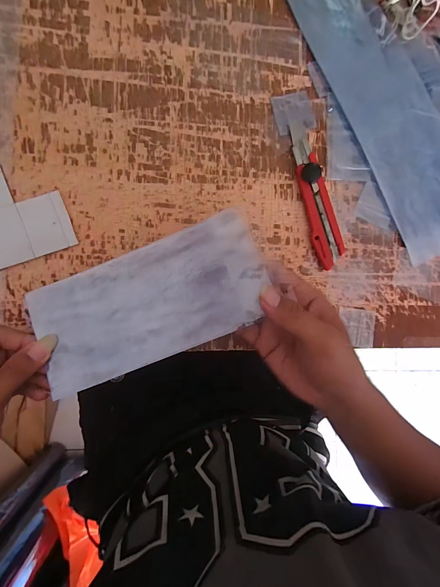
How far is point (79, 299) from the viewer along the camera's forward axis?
0.879 feet

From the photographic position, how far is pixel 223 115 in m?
0.321

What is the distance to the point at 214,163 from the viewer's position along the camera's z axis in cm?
31.7

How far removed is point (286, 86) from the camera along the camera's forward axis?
33.3cm

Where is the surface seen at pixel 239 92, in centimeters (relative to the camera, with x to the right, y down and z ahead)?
(2.2, -23.5, 32.4)

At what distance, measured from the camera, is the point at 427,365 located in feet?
4.403

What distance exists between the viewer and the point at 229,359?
1.536ft

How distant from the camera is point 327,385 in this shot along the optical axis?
238mm

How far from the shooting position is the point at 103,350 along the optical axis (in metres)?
0.260

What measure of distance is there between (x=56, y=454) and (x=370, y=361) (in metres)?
1.400

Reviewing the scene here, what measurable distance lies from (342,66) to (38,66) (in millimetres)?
349

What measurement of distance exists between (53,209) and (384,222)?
1.239 ft

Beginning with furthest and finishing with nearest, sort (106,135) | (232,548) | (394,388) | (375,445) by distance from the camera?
(394,388), (106,135), (375,445), (232,548)

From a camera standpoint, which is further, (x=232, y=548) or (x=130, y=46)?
(x=130, y=46)

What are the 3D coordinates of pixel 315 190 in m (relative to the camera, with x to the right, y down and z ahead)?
(0.109, -0.117, 0.316)

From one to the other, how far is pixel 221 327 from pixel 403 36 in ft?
1.421

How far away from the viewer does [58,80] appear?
299 mm

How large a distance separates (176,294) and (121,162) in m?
0.167

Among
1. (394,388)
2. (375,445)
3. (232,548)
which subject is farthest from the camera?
(394,388)

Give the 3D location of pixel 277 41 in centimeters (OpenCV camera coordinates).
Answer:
(6.9, -30.3, 33.3)

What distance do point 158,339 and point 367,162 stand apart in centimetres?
31.4

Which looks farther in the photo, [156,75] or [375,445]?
[156,75]

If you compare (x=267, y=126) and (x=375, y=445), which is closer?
(x=375, y=445)
